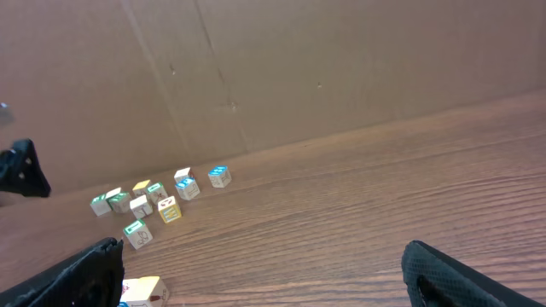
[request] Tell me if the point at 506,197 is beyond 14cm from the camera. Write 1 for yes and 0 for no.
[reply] 1
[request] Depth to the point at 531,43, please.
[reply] The point at 531,43 sits about 50.5cm away.
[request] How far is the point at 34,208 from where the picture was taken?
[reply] 72.7cm from the camera.
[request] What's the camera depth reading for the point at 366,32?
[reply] Roughly 52.2cm from the viewpoint.
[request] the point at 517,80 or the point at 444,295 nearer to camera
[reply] Should be the point at 444,295.
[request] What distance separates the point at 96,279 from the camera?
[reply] It's 7.5cm away.
